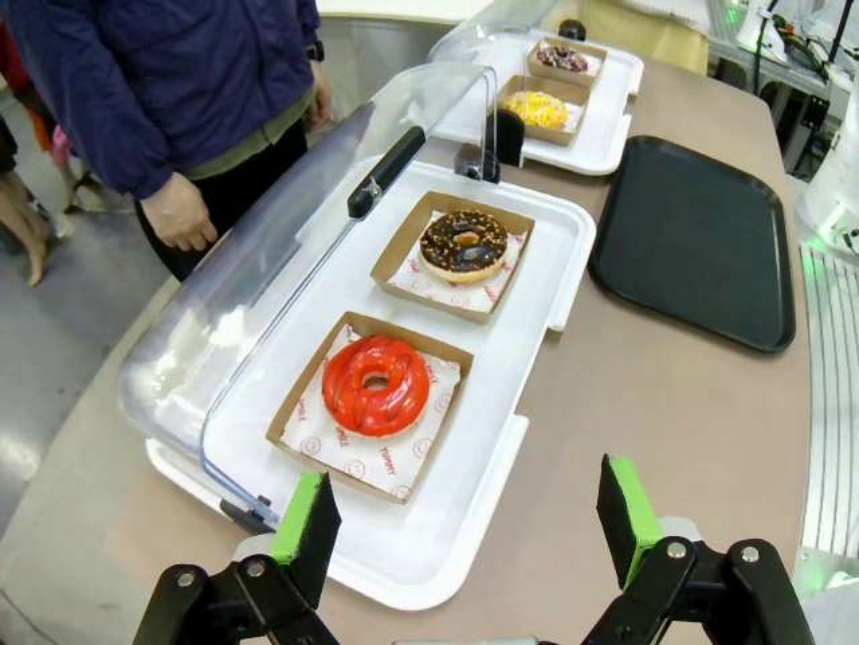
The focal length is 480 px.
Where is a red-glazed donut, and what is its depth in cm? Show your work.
Pixel: (371, 413)
Opposite edges: (322, 386), (428, 386)
Span in the image = 428 - 322 = 106 px
Actual span ~ 9.1 cm
Depth = focal length * actual span / span in the image = 480 * 9.1 / 106 = 41.2 cm
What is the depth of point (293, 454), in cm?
39.0
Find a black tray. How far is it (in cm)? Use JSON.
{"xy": [690, 245], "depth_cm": 53.9}
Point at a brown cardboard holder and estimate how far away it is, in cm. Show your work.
Pixel: (368, 325)
Opposite edges: (305, 368), (442, 436)
Span in the image = sqrt((442 - 305)**2 + (436 - 368)**2) = 153 px
Actual span ~ 13.8 cm
Depth = focal length * actual span / span in the image = 480 * 13.8 / 153 = 43.3 cm
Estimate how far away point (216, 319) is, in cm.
31.9
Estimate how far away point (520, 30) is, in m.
0.735
